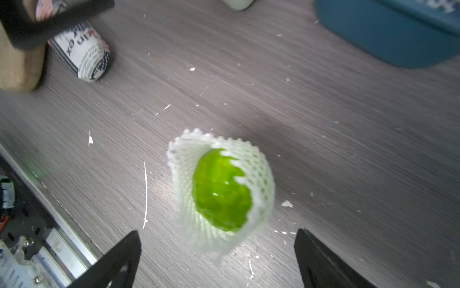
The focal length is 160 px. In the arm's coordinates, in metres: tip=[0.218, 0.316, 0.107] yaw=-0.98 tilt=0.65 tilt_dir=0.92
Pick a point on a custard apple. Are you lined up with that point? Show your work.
Custard apple: at (221, 189)
Where the gripper would land if it went straight down: (242, 205)
Error right in the picture ≈ -0.005 m
Error up in the picture ≈ 0.024 m
Picture right, in the arm's axes = (cos(yaw), sin(yaw)) = (cos(-0.98), sin(-0.98)) = (0.557, -0.830)
Picture up, in the arm's axes = (-sin(yaw), cos(yaw)) = (0.830, 0.557)
Move = error right * picture right + error up * picture up = -0.005 * (0.557, -0.830) + 0.024 * (0.830, 0.557) = (0.017, 0.018) m
New position = tip + move = (0.218, 0.316) + (0.017, 0.018) = (0.235, 0.334) m
Distance to move = sqrt(0.017^2 + 0.018^2) = 0.025 m
Lined up (within 0.02 m)? 0.025 >= 0.02, so no
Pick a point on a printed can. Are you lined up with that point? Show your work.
Printed can: at (82, 57)
Where the gripper would land if it went straight down: (242, 205)
Error right in the picture ≈ -0.196 m
Error up in the picture ≈ 0.168 m
Picture right, in the arm's axes = (cos(yaw), sin(yaw)) = (cos(-0.98), sin(-0.98)) = (0.557, -0.830)
Picture up, in the arm's axes = (-sin(yaw), cos(yaw)) = (0.830, 0.557)
Move = error right * picture right + error up * picture up = -0.196 * (0.557, -0.830) + 0.168 * (0.830, 0.557) = (0.030, 0.256) m
New position = tip + move = (0.218, 0.316) + (0.030, 0.256) = (0.248, 0.572) m
Distance to move = sqrt(0.030^2 + 0.256^2) = 0.258 m
Lined up (within 0.02 m)? 0.258 >= 0.02, so no
